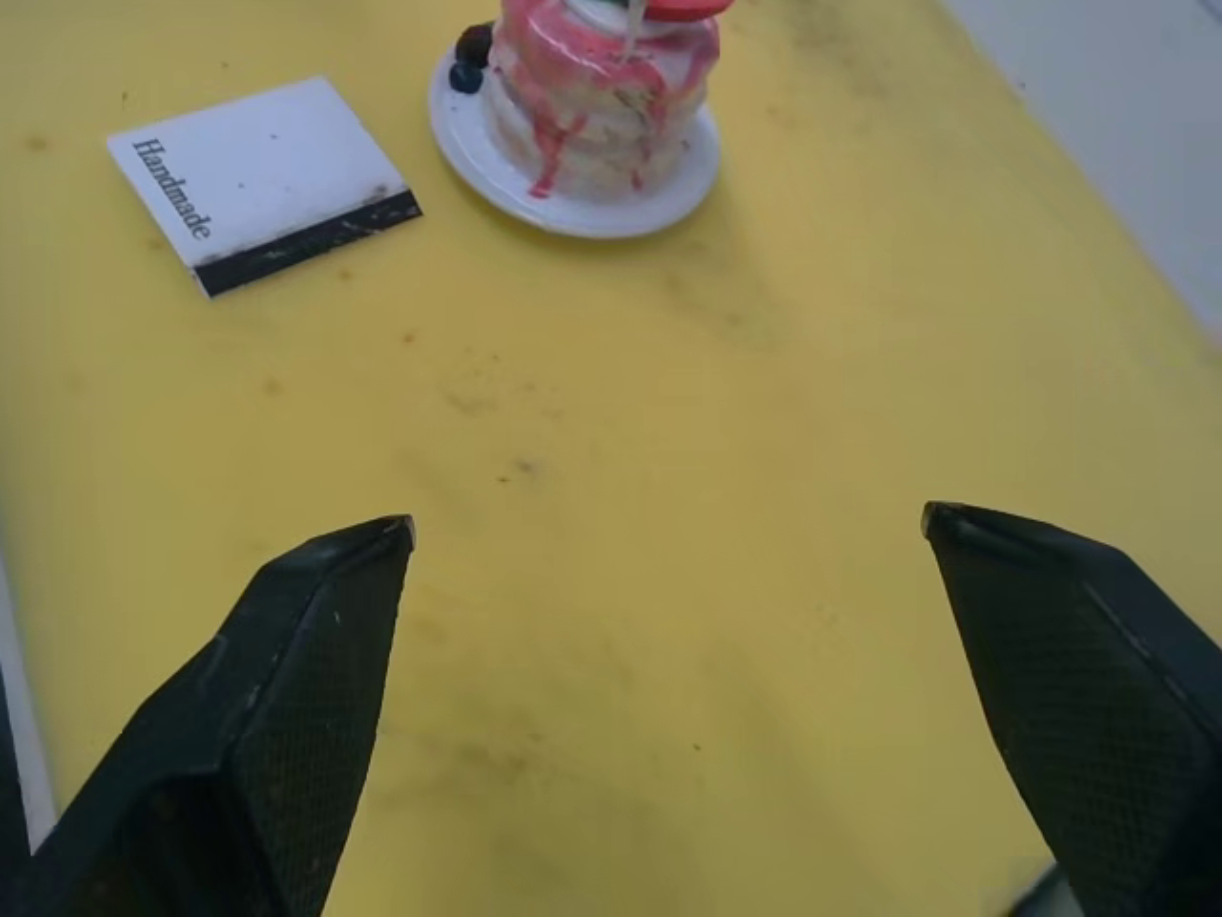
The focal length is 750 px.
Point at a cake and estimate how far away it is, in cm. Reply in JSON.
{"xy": [592, 94], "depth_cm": 24.8}
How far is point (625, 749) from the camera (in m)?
0.225
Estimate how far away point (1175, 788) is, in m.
0.061
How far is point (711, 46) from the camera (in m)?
0.256
